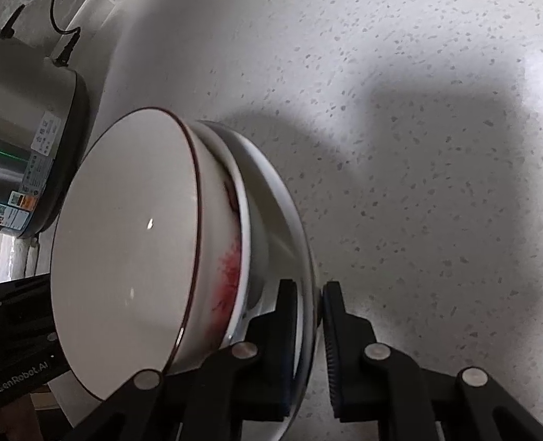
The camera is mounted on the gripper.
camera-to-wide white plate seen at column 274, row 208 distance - 0.122 metres.
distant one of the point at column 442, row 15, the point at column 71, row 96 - The point at column 71, row 96.
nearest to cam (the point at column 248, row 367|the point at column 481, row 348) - The point at column 248, row 367.
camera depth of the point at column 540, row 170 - 0.105 metres.
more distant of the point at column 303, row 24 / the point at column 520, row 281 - The point at column 303, row 24.
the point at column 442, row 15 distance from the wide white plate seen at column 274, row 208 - 0.153 metres.
